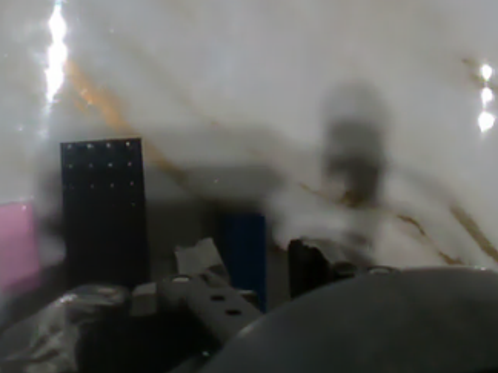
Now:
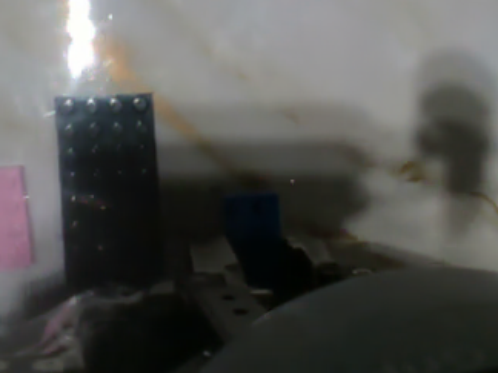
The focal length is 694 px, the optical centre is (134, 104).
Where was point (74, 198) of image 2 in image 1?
[75, 227]
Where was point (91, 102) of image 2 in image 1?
[90, 146]
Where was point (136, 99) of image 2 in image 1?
[127, 142]
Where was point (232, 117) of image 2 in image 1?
[206, 156]
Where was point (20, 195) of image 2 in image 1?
[30, 226]
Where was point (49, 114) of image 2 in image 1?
[54, 157]
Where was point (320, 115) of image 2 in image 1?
[277, 153]
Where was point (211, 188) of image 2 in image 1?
[189, 215]
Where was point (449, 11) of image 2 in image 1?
[379, 66]
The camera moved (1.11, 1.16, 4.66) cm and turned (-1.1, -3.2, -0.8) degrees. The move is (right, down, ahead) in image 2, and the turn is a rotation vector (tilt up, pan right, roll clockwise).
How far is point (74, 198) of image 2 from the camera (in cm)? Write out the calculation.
In image 1: (75, 227)
Lens distortion: small
With the camera's turn undone = (75, 227) rotated by (1.1, 3.2, 0.8) degrees = (112, 212)
Parallax in x = 112 − 74 = 38 px
Pixels from centre = 112 − 134 = -22 px
Depth = (focal length × move right − pixels from centre × move ahead) / parallax = (694 × 1.11 − (-22) × 4.66) / 38 = (770.34 − (-102.52)) / 38 = 872.86 / 38 = 23.0 cm
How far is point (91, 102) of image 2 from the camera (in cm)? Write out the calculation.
In image 1: (90, 146)
Lens distortion: small
With the camera's turn undone = (90, 146) rotated by (1.1, 3.2, 0.8) degrees = (128, 132)
Parallax in x = 128 − 91 = 37 px
Pixels from centre = 128 − 134 = -6 px
Depth = (focal length × move right − pixels from centre × move ahead) / parallax = (694 × 1.11 − (-6) × 4.66) / 37 = (770.34 − (-27.96)) / 37 = 798.3 / 37 = 21.6 cm
